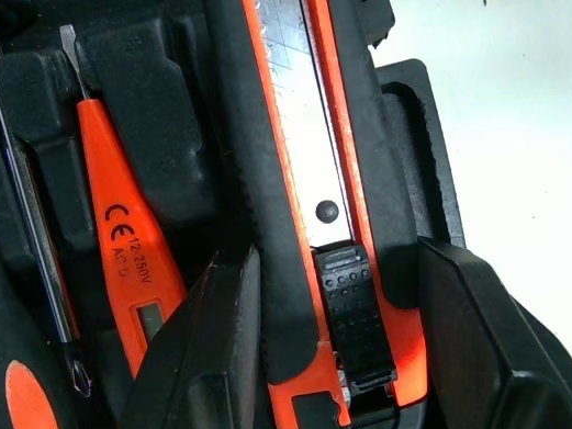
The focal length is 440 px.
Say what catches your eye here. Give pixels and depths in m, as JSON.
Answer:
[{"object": "slim orange tester screwdriver", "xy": [118, 250], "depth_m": 0.099}, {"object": "orange-black utility knife", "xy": [309, 151], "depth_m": 0.092}]

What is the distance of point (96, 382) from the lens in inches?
4.15

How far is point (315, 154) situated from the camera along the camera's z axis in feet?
0.30

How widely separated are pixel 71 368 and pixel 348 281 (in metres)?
0.07

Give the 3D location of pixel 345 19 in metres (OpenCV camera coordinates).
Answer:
(0.013, -0.042, 0.094)

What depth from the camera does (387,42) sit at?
12.3cm

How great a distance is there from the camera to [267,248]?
9.5cm

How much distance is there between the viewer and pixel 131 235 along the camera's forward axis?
0.10m

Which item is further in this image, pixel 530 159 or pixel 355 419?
pixel 530 159

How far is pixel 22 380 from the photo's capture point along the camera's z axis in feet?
0.32

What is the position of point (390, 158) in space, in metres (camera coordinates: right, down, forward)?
(0.022, -0.012, 0.093)

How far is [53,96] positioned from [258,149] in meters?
0.05

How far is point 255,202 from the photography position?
9.1 centimetres

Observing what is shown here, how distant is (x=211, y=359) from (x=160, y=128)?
0.06m

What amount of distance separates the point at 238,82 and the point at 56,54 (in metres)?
0.04

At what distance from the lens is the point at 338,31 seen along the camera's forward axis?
9.4 centimetres

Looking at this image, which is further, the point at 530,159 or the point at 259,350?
the point at 530,159
